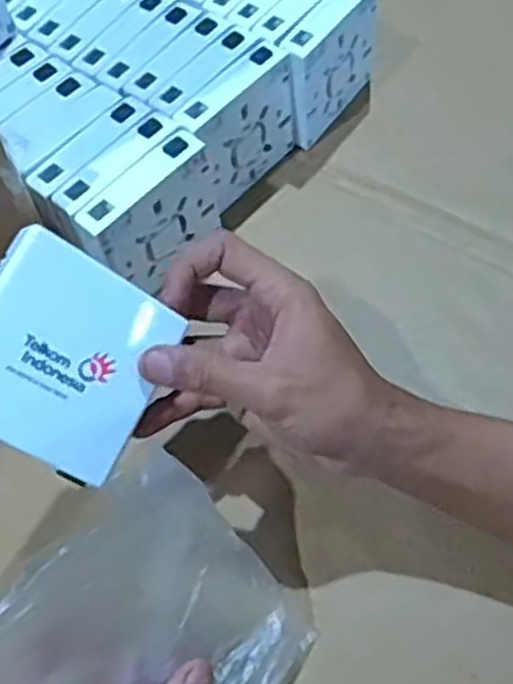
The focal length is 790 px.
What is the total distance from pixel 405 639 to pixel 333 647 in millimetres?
36

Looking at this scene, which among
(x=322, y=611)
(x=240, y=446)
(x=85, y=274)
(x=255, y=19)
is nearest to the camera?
(x=85, y=274)

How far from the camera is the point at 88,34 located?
19.90 inches

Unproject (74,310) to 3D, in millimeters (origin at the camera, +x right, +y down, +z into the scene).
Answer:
(-79, -14, 349)

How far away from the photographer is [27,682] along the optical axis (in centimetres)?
34.1

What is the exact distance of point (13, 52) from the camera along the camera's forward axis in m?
0.500

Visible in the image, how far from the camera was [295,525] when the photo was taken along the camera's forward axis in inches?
17.15

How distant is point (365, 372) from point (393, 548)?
0.112 m

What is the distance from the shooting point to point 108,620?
1.193ft

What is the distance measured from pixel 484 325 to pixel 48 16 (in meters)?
0.344

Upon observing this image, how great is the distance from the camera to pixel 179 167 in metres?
0.456

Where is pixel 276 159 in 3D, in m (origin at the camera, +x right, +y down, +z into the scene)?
(0.014, -0.127, 0.546)

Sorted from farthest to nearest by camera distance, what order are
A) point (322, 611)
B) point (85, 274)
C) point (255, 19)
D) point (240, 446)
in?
point (255, 19)
point (240, 446)
point (322, 611)
point (85, 274)

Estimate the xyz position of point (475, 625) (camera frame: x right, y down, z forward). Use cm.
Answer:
(11.1, 14.3, 40.0)

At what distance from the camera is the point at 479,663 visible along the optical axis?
1.287 ft

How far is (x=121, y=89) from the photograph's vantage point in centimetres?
48.2

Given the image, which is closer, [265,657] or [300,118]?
[265,657]

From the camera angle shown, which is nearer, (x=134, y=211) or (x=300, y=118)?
(x=134, y=211)

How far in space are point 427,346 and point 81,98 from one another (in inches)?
10.15

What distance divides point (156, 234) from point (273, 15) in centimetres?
16.5

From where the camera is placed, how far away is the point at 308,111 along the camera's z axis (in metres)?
0.531

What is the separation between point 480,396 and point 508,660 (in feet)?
0.481

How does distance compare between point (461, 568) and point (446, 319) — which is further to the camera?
point (446, 319)
